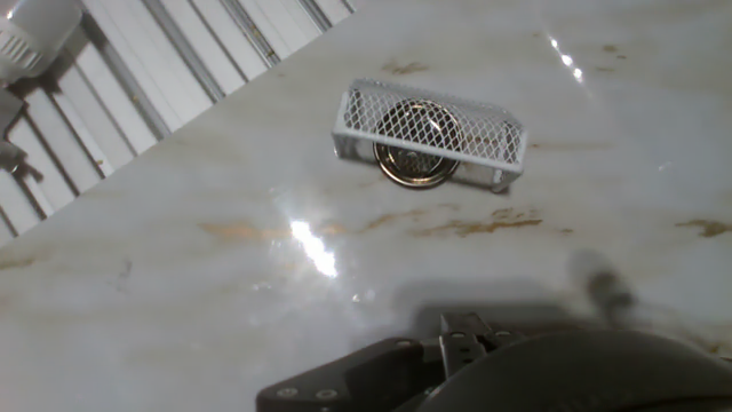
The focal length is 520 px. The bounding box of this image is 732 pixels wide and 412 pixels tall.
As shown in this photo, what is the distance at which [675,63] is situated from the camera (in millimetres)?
374

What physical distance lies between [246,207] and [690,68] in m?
0.331

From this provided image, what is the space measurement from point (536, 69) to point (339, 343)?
0.236 meters

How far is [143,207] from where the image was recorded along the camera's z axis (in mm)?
346

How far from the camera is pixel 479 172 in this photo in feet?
1.174

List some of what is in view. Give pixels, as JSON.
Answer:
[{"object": "plate", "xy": [418, 157]}]

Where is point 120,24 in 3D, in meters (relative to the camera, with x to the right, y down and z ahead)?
(-0.178, -0.129, 0.366)

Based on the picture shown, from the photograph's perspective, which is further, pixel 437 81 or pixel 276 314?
pixel 437 81

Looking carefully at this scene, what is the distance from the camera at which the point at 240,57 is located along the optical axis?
1.199 ft

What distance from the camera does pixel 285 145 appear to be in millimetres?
356

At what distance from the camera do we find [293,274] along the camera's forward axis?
0.343 metres

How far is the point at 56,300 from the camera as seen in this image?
13.23 inches

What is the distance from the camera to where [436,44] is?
0.370 metres

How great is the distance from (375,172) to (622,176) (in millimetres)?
172

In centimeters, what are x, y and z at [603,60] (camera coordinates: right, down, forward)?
(16.5, -10.6, 37.2)

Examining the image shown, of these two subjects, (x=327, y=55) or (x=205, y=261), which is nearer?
(x=205, y=261)

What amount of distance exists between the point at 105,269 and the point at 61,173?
0.241ft
